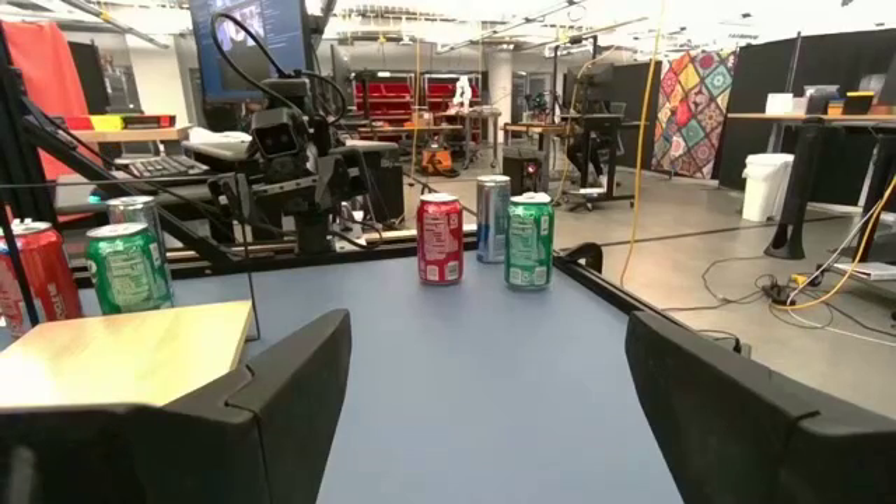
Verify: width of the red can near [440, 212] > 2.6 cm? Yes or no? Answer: yes
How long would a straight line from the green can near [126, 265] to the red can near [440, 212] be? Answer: 36.5 cm
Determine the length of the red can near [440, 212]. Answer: 12.8 cm
